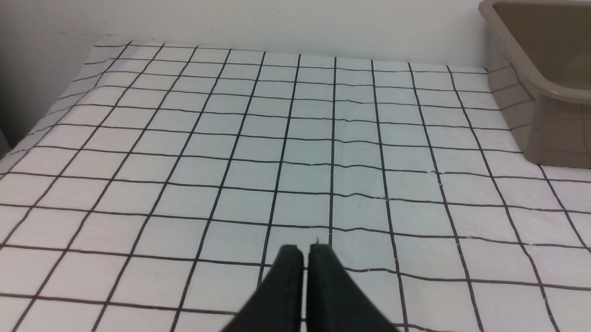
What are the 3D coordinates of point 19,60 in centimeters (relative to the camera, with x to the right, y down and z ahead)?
(-38.2, -15.3, 57.4)

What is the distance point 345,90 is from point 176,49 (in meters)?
0.222

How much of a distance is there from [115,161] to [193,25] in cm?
23.5

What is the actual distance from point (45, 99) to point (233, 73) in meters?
0.322

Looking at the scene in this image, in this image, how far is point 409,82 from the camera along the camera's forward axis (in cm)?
47.2

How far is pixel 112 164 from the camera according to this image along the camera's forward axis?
0.353m

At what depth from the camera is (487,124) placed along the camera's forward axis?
0.412 m

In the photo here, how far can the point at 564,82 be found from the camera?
1.582 ft

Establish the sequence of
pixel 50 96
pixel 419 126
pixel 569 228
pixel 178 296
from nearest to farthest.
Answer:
1. pixel 178 296
2. pixel 569 228
3. pixel 419 126
4. pixel 50 96

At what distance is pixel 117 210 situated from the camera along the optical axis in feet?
1.022

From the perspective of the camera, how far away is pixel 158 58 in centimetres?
50.3

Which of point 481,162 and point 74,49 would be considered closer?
point 481,162

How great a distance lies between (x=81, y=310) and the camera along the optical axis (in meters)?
0.249

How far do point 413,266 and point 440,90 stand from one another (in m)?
0.252

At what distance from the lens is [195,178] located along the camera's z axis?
1.121 feet

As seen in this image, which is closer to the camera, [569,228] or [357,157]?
[569,228]

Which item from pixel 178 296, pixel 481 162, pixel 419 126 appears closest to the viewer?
pixel 178 296

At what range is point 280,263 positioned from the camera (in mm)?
101

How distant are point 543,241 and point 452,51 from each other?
0.911 ft

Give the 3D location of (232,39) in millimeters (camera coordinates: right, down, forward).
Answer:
(-80, -164, 519)

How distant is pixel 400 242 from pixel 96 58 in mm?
416

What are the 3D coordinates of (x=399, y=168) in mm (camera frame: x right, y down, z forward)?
(87, -3, 358)
